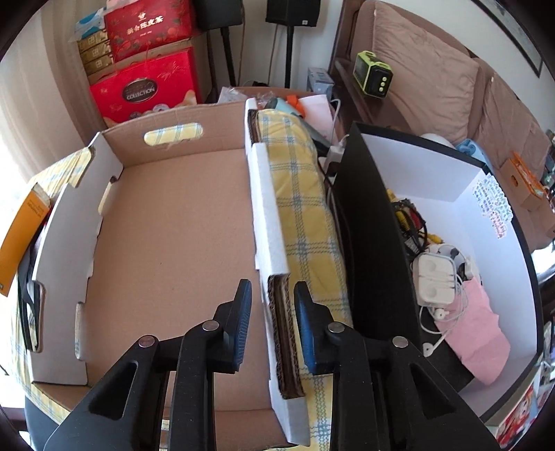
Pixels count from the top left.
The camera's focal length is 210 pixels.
[request] What's the camera's distance to the surface at (111, 248)? Give it in meters.
[reply] 0.157 m
[request] the depth at the surface at (228, 403)? Give it in meters.
[reply] 0.105 m
[request] Farther one, the surface at (108, 187) or the surface at (349, 105)?
[reply] the surface at (349, 105)
[request] What's the camera's distance to the surface at (308, 315)? Give it in meters.
[reply] 0.085 m
